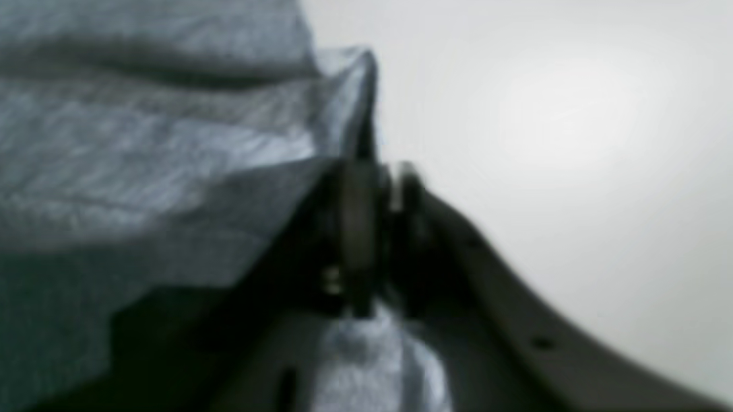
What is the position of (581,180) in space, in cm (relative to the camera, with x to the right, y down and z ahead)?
(7.5, -0.9, 12.5)

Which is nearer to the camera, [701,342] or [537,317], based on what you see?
[537,317]

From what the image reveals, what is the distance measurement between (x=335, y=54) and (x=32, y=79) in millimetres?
85

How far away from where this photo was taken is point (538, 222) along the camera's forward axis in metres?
0.13

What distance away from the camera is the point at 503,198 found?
123mm

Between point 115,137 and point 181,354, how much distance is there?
0.08 metres

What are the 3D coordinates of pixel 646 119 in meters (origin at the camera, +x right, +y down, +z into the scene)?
(0.097, -0.030, 0.124)

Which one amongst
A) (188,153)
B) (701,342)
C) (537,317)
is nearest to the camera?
(537,317)

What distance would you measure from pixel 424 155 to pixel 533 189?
0.135 ft

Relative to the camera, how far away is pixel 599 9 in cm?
11.4

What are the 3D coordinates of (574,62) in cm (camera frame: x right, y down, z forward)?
(6.7, -4.6, 11.6)

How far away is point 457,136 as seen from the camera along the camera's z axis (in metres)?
0.12

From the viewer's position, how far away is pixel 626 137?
12.4 centimetres

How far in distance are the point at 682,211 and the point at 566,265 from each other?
51mm

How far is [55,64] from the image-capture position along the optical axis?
0.355 ft

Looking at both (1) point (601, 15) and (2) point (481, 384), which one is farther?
(1) point (601, 15)

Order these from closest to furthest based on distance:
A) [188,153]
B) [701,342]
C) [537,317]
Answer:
[537,317]
[188,153]
[701,342]

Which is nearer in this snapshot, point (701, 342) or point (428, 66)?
point (428, 66)

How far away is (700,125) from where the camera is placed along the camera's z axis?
0.419 feet

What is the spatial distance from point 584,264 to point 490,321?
0.10 meters

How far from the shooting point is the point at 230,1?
108 mm

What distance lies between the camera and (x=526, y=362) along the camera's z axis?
5.1 cm

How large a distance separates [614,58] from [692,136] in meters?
0.04
